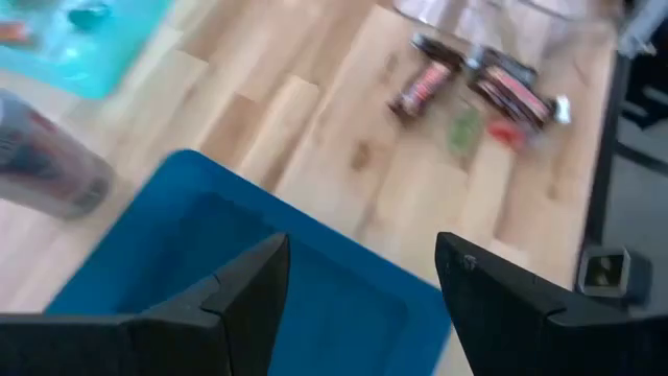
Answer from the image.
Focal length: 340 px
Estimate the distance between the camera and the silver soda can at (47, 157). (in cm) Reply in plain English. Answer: Around 23.3 centimetres.
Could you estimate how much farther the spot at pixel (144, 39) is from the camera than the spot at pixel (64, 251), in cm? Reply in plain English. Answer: I'd say 6.6 centimetres.
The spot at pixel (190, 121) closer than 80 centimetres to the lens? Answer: yep
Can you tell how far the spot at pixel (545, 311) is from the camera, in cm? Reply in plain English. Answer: The camera is 6.0 centimetres from the spot at pixel (545, 311).
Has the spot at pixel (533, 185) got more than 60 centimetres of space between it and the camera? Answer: nope
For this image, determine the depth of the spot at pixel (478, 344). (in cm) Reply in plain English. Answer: Around 8.1 centimetres.
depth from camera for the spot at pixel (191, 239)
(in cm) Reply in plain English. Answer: Roughly 31.0 centimetres from the viewpoint.
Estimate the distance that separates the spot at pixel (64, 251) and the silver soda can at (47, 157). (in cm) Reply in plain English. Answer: My estimate is 10.4 centimetres.
